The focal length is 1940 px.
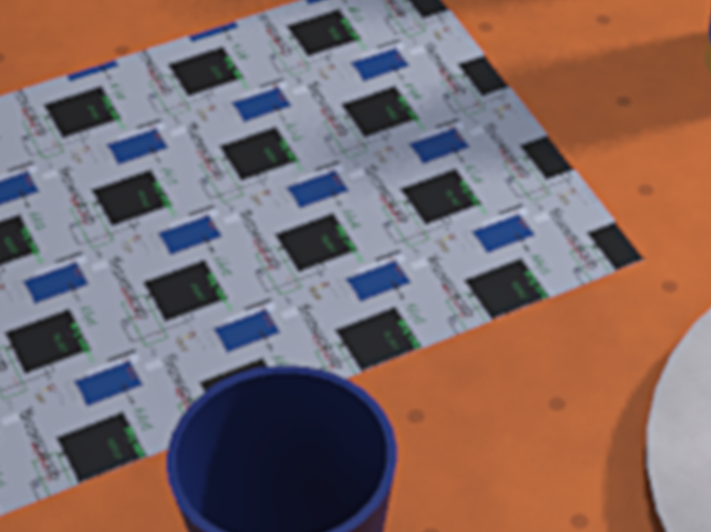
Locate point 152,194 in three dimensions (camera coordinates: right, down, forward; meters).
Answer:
(-0.085, -0.030, 0.824)

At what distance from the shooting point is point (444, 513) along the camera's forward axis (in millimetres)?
713

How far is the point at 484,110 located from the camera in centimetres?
85.3

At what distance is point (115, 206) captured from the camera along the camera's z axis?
0.819m

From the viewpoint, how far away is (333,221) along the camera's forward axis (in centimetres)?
81.1

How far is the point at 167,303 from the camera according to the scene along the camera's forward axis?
78.4 centimetres

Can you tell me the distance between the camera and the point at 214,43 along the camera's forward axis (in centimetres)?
88.6

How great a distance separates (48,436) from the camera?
2.431 ft

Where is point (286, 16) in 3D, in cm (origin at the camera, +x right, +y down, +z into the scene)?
(-3.1, -11.4, 89.7)

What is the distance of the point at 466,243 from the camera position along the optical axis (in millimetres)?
801

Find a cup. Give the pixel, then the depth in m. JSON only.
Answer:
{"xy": [278, 488], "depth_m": 0.676}
